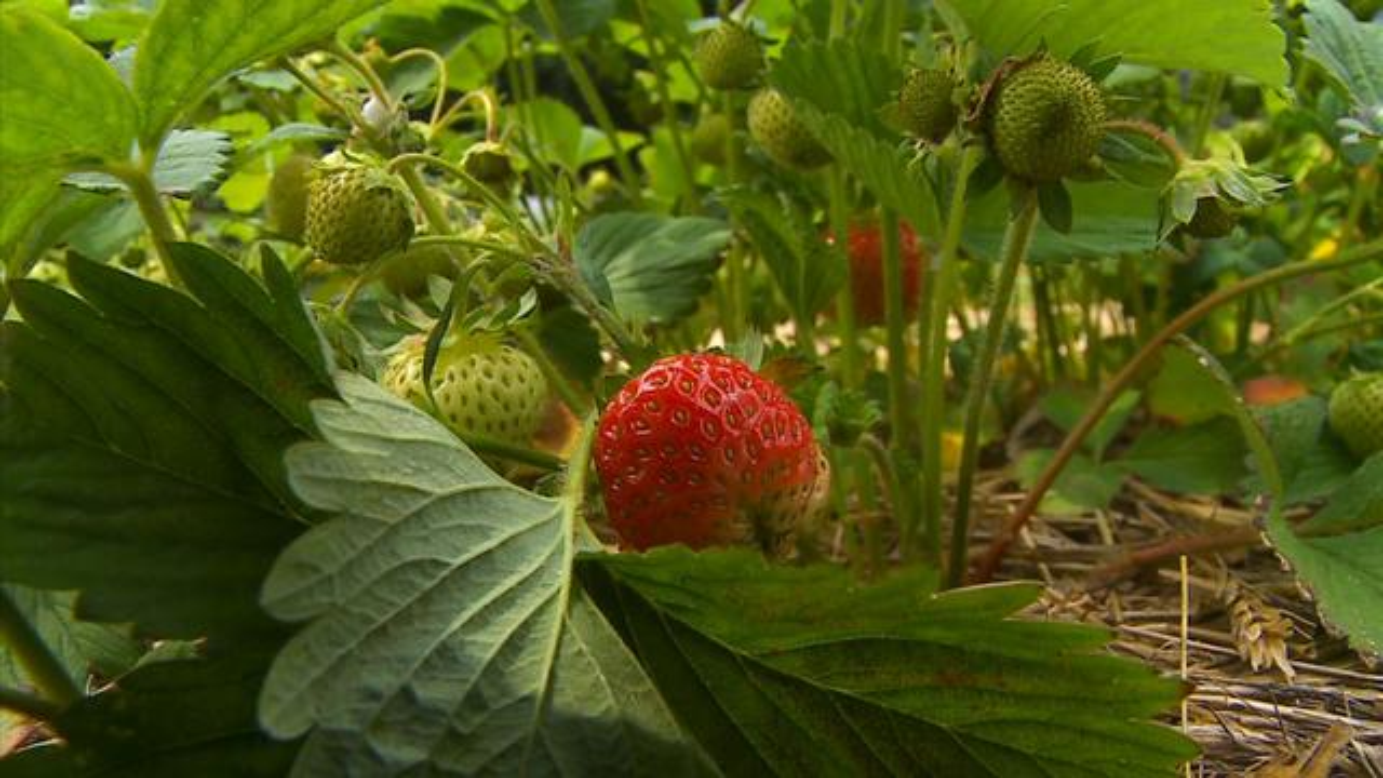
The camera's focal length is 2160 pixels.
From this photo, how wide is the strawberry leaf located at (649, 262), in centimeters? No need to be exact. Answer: To grasp the strawberry leaf located at (649, 262), the gripper must open about 3 centimeters.
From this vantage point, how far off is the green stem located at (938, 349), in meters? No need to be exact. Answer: The z-distance from the camera to the green stem located at (938, 349) is 0.42 meters.
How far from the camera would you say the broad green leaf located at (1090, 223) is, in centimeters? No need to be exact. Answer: From the lens, the broad green leaf located at (1090, 223) is about 45 centimeters away.
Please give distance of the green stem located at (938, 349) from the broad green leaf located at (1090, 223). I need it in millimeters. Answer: The actual distance between the green stem located at (938, 349) and the broad green leaf located at (1090, 223) is close to 53 millimeters.
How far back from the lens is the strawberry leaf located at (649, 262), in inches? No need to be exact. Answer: The strawberry leaf located at (649, 262) is at a depth of 17 inches.
